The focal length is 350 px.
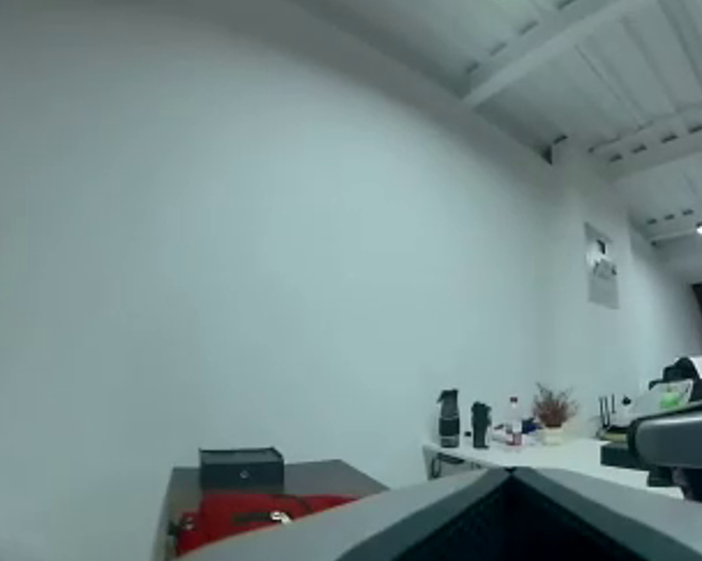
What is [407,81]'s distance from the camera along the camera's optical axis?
70.05 inches

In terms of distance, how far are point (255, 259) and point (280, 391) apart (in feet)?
1.53

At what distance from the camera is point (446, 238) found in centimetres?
169.9

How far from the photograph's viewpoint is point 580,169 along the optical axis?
208.2cm

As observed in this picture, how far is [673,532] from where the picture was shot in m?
0.04

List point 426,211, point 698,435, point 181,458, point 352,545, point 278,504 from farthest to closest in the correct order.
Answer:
point 426,211, point 181,458, point 278,504, point 698,435, point 352,545

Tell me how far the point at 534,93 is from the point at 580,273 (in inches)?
48.67

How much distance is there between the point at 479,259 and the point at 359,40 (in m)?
1.31

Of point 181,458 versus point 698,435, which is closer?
point 698,435

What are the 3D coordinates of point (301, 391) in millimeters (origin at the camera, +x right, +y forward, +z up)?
(-191, 1284, -393)

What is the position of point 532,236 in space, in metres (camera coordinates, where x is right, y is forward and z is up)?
(1.127, 2.011, 0.303)

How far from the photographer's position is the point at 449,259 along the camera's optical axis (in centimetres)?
168.3

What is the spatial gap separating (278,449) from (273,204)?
2.862 feet

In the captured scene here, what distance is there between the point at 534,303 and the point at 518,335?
10.74 inches

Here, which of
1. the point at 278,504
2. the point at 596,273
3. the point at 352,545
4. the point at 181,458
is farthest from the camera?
the point at 596,273

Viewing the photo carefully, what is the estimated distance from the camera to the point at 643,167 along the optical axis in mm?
2018

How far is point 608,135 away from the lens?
2010 mm

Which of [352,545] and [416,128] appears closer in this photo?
[352,545]

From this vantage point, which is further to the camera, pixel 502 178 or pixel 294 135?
pixel 502 178

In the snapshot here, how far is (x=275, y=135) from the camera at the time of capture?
141.9 centimetres

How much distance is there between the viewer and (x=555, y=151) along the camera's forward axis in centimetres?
225.5

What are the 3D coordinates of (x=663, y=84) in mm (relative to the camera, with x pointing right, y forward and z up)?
(1780, 1422, 1320)

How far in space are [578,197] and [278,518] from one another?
7.924ft
